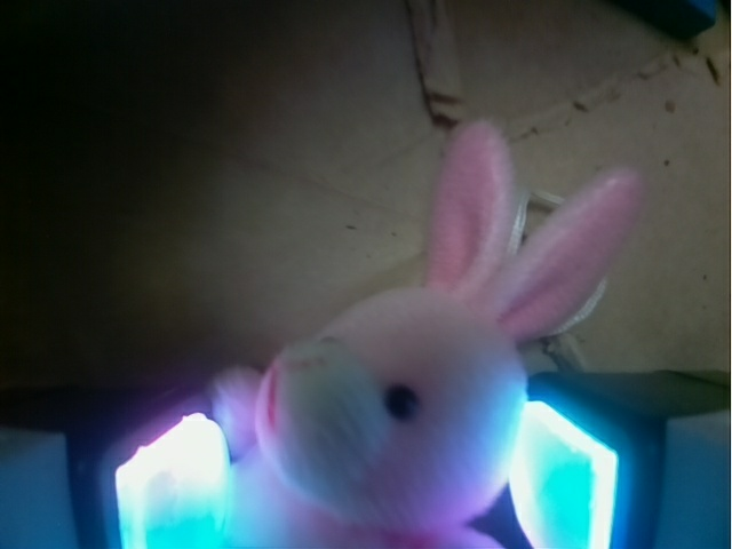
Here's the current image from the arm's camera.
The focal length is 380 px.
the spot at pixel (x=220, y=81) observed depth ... 98 millimetres.
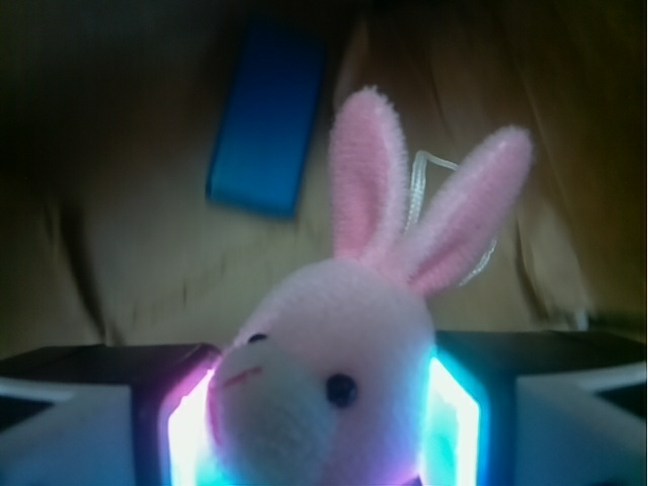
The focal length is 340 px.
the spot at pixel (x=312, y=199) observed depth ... 140 millimetres.
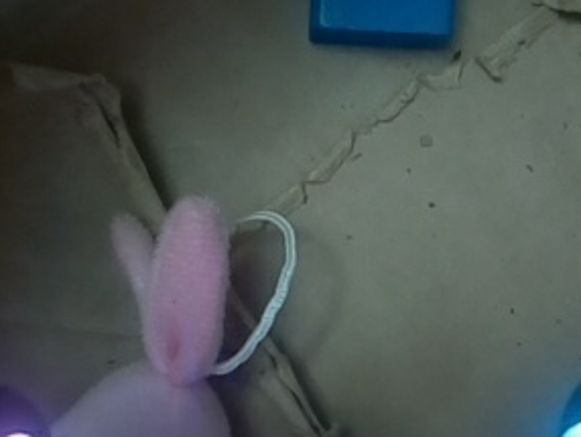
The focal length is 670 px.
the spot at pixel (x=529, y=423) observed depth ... 152 millimetres.
